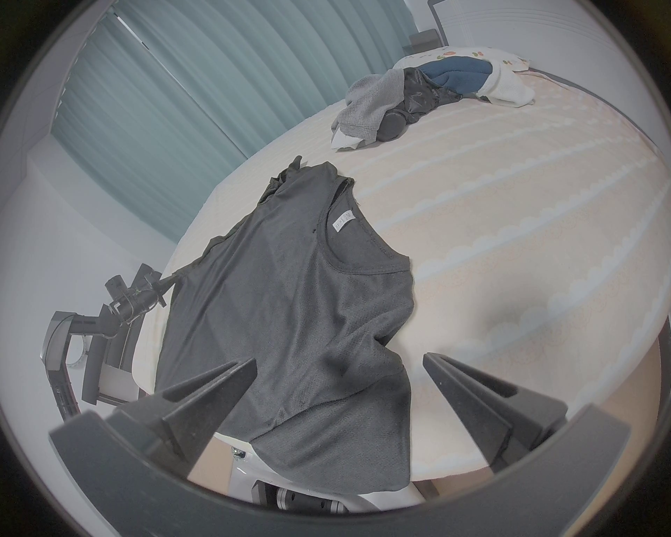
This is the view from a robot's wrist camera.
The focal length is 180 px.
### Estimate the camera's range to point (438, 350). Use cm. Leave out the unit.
11.6

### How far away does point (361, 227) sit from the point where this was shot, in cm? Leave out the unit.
21.5

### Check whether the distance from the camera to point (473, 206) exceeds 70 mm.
yes

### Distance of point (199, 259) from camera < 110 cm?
yes

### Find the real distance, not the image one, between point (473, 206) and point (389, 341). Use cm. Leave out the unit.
16.3

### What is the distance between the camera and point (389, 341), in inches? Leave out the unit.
5.4

